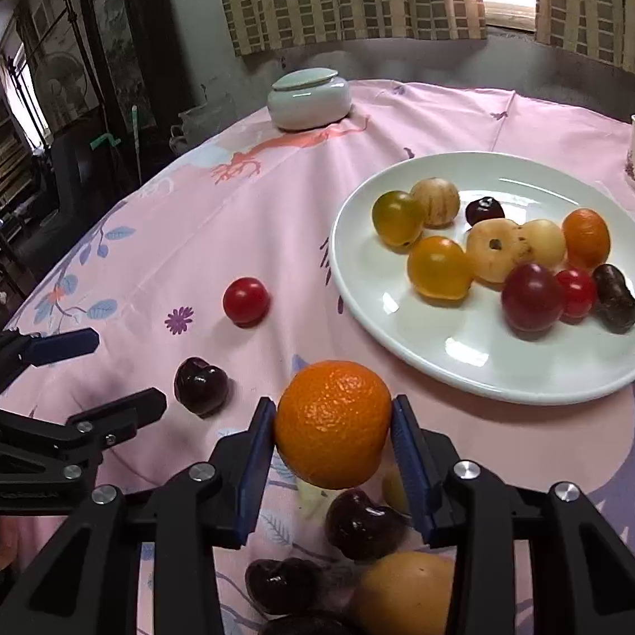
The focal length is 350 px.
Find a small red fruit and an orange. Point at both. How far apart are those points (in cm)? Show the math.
Small red fruit: pixel (245, 302), depth ~ 22.9 cm
Orange: pixel (332, 421), depth ~ 10.3 cm
Offset across the image ~ 7.4 cm
Depth offset = 22.9 - 10.3 = 12.6 cm
Straight-line distance = sqrt(offset across the image**2 + depth offset**2) = sqrt(7.4**2 + 12.6**2) = 14.6 cm
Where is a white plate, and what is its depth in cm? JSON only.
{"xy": [466, 345], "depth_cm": 19.2}
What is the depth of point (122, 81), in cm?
115.2
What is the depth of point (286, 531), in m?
0.146
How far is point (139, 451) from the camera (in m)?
0.184
